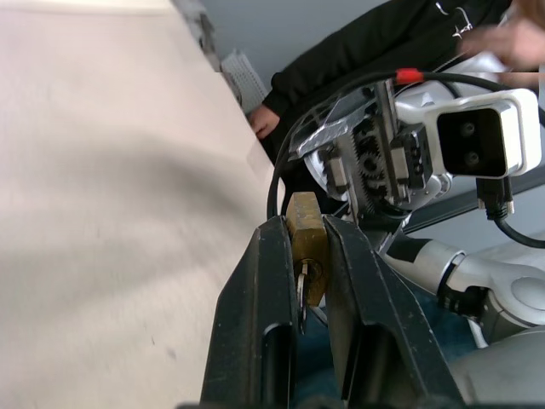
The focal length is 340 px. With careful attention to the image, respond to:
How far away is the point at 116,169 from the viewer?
0.288m

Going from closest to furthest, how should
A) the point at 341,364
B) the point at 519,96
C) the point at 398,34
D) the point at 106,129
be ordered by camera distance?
the point at 341,364
the point at 519,96
the point at 106,129
the point at 398,34

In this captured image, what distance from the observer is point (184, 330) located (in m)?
0.279

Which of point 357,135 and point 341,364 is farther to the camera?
point 357,135

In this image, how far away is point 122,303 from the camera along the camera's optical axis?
237mm

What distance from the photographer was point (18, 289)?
18.0 cm

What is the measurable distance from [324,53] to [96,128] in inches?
24.73

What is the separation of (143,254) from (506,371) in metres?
0.307

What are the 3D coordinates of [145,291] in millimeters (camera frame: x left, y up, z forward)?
(100, -68, 261)

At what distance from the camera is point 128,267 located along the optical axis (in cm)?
25.6

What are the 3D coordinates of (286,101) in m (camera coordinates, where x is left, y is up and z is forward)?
(-0.034, 0.255, 0.820)

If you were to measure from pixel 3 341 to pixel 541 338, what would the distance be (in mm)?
376

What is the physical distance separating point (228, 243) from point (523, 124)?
307 mm

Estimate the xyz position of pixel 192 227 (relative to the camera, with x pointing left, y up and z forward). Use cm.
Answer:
(8.5, -2.3, 35.2)

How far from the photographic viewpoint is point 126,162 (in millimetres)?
304

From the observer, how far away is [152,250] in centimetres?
28.6

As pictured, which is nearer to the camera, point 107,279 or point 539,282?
point 107,279

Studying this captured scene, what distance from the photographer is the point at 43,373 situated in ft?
0.572

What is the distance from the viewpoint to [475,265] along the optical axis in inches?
13.23

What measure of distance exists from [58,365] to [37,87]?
0.663 ft

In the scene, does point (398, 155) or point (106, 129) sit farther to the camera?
point (106, 129)

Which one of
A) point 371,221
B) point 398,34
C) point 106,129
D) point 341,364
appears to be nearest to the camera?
point 341,364

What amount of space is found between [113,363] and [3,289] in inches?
3.12
